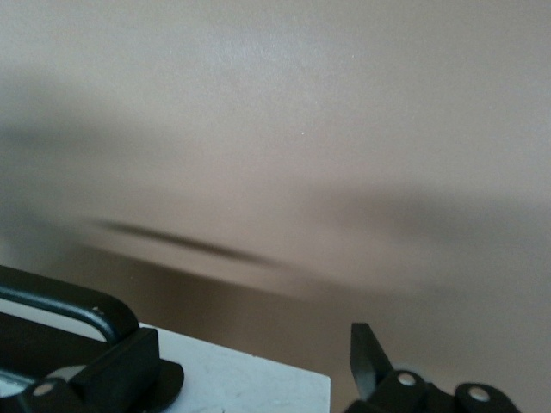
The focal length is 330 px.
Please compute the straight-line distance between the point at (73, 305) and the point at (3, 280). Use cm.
3.9
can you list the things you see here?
black gripper-like parts with screws, a pale flat-sided object, and a shiny greyish-beige surface.
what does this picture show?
a close-up of a shiny greyish-beige surface with blurry reflections, with black gripper-like parts and a pale flat-sided object along the bottom.
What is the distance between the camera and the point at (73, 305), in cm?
13.3
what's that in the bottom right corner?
a black part with round screws, probably a gripper finger
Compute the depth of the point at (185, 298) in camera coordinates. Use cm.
29.5
